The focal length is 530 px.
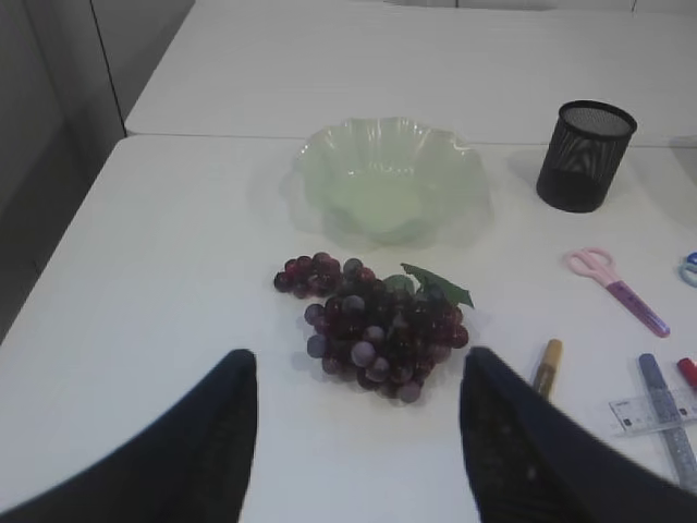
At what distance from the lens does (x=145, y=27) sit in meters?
1.120

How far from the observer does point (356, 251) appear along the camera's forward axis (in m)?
0.569

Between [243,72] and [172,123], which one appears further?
[243,72]

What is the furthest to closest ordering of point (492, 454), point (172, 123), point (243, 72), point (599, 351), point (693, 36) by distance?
1. point (693, 36)
2. point (243, 72)
3. point (172, 123)
4. point (599, 351)
5. point (492, 454)

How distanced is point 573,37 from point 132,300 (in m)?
0.948

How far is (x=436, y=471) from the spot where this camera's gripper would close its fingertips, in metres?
0.313

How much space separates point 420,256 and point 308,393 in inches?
7.85

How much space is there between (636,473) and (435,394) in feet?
1.260

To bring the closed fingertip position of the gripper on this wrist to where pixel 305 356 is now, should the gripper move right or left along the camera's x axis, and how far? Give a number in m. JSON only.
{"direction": "left", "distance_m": 0.040}

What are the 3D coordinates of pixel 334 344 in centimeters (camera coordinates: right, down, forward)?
(-1.1, 8.1, 43.0)

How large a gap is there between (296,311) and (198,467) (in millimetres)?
426

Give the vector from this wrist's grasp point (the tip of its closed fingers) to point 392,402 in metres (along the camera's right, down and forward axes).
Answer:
(0.034, 0.097, 0.316)

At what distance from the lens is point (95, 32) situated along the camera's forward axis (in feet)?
3.657

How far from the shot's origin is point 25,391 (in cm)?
43.3

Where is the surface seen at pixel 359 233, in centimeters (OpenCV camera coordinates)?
(1.2, -1.1, 54.6)

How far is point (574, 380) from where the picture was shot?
0.458 m

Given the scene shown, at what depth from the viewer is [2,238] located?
2.971 ft

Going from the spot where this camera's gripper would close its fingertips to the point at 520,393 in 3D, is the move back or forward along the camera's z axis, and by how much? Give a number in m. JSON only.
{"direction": "back", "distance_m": 0.025}

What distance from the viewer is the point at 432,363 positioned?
1.415ft

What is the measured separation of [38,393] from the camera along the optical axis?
432 millimetres

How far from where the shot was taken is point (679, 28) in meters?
1.101

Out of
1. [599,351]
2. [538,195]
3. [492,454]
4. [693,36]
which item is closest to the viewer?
[492,454]

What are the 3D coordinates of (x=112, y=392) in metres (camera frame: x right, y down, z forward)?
(-0.190, 0.119, 0.435)

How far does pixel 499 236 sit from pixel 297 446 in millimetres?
321

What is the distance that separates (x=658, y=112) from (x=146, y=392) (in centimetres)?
81.2

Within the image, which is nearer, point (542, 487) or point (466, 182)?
point (542, 487)

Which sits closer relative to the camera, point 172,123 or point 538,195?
point 538,195
